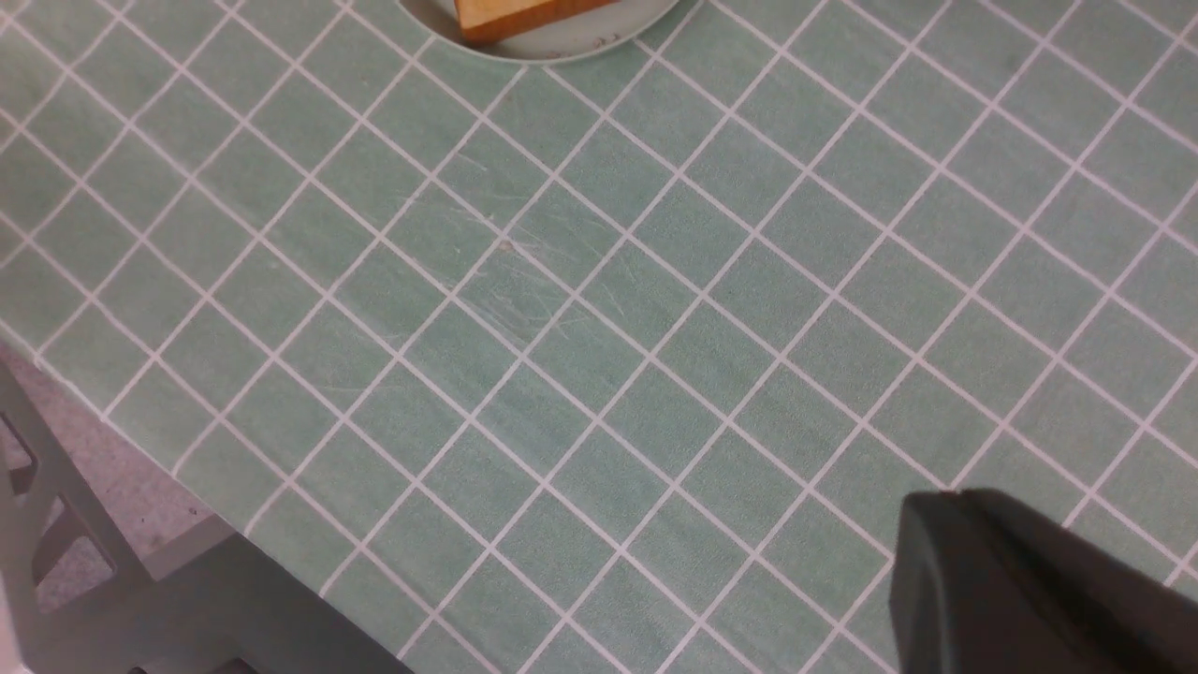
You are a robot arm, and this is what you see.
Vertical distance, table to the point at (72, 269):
0.0 centimeters
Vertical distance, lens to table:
40.8 centimeters
